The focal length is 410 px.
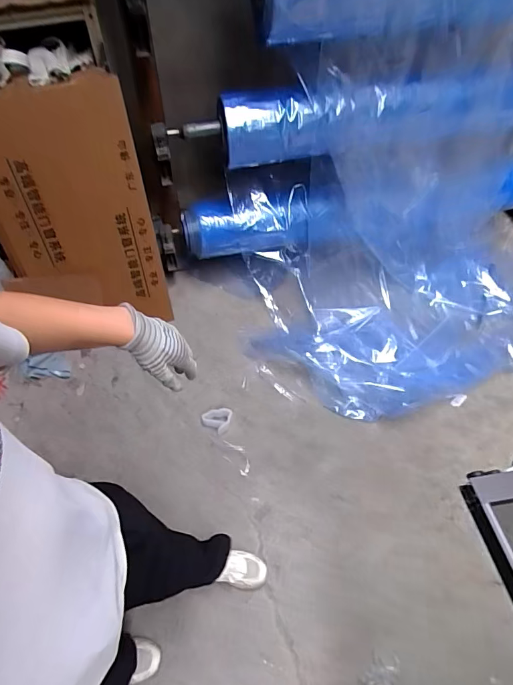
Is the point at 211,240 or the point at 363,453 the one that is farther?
the point at 211,240

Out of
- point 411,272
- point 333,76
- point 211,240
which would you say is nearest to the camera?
point 333,76

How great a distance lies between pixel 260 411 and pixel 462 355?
85.4 cm

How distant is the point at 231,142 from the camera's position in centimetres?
142.4

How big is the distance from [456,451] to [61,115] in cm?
169.1

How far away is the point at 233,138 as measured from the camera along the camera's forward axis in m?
1.411

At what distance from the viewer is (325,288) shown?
1.828 meters

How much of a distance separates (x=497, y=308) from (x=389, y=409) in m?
0.740

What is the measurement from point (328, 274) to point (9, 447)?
1.637m

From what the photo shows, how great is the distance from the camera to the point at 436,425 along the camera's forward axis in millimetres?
1558

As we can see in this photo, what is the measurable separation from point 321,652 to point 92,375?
4.034 feet

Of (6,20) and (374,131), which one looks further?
(374,131)

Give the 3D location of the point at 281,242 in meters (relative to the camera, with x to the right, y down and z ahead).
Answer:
(0.099, -0.412, 1.763)

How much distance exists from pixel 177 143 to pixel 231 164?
0.206m

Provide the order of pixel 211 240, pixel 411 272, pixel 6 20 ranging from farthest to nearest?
pixel 411 272 > pixel 211 240 > pixel 6 20

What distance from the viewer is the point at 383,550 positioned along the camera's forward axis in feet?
4.329

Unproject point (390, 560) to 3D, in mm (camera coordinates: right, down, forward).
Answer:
(414, 682, 1299)

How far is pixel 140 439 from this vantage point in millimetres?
1516

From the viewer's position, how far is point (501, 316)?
72.86 inches

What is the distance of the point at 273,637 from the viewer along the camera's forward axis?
115.6 cm

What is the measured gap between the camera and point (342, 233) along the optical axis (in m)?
1.724

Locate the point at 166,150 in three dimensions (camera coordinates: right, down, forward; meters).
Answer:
(-0.310, -0.648, 1.415)
